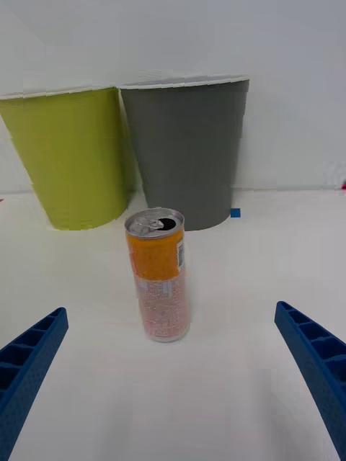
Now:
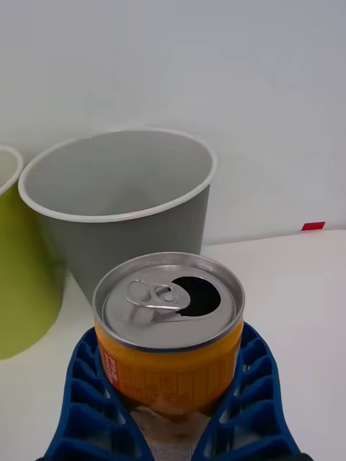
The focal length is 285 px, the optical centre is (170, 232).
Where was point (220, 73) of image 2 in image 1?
[268, 33]
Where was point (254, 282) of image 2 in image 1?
[285, 212]
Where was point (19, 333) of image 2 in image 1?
[93, 208]
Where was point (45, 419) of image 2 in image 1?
[101, 257]
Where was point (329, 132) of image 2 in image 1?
out of view
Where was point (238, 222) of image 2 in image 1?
[279, 172]
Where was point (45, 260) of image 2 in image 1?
[121, 163]
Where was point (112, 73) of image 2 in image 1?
[188, 33]
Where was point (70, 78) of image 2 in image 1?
[159, 36]
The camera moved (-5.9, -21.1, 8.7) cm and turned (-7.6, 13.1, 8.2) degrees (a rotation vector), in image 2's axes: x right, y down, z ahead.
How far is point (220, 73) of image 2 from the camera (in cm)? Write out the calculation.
Match in image 1: (268, 33)
Lens distortion: too large to triangulate
Depth ≈ 35.7 cm
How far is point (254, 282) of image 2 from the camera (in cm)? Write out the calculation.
Match in image 1: (285, 212)
Lens distortion: small
Without the rotation = (285, 212) rotated by (7.6, -13.1, -8.2) degrees = (210, 165)
Shift in y = 165 - 282 = -117 px
Pixels from centre = 165 - 232 = -67 px
Depth = (focal length · move down - pixels from centre · move ahead) / shift = (285 · (-21.1) - (-67) · 8.7) / (-117) = (-6013.5 - (-582.9)) / (-117) = -5430.6 / (-117) = 46.4 cm
